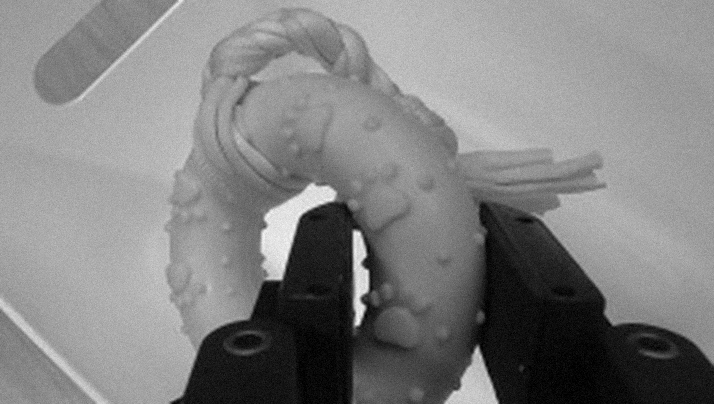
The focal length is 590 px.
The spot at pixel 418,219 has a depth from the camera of 0.090 meters.
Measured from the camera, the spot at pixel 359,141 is 0.093 meters away.
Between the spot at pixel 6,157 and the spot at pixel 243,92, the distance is 0.149 meters.
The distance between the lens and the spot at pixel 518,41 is 0.230 meters.
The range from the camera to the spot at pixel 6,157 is 0.211 meters.
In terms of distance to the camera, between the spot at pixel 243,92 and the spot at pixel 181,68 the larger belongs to the spot at pixel 181,68.
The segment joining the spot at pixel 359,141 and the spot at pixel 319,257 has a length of 0.020 meters.
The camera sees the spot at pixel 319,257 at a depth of 0.087 meters.
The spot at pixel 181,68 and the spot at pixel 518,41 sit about 0.145 meters from each other.
